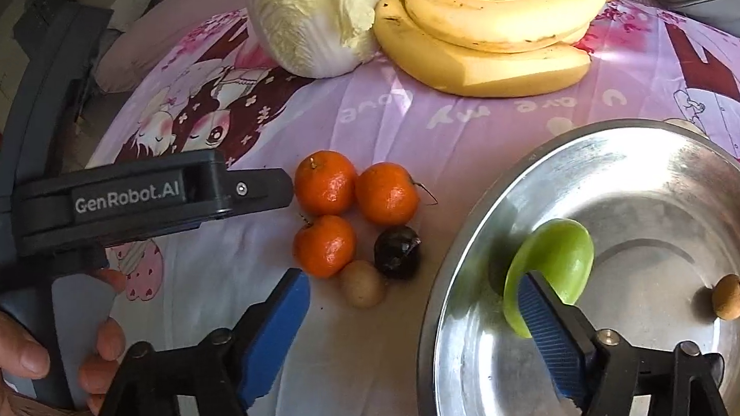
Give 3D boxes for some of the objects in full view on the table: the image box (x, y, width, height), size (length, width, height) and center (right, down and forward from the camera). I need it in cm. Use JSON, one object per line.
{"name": "dark purple fruit", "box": [374, 225, 47, 54], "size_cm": [2.6, 2.2, 1.8], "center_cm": [1.5, 2.4, 16.3]}

